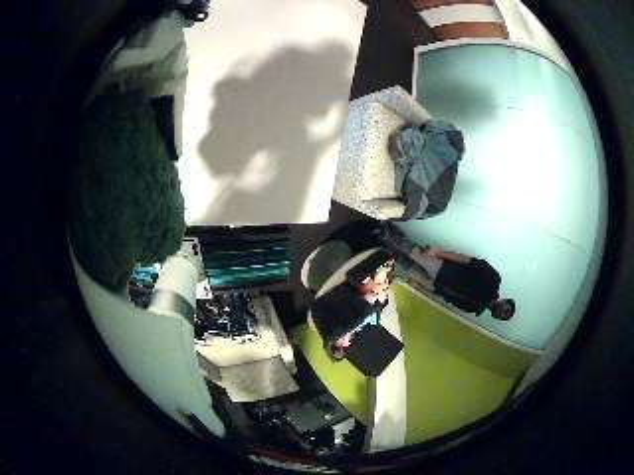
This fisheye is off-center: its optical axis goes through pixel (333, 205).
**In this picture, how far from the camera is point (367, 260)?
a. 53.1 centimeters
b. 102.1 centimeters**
b. 102.1 centimeters

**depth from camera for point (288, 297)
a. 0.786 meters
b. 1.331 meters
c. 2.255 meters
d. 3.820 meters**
b. 1.331 meters

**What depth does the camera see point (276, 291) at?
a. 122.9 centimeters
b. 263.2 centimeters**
a. 122.9 centimeters

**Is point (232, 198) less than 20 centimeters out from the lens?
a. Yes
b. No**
b. No

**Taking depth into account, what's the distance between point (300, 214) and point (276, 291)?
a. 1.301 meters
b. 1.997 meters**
a. 1.301 meters

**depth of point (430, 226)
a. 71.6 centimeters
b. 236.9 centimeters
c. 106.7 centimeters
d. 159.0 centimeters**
d. 159.0 centimeters

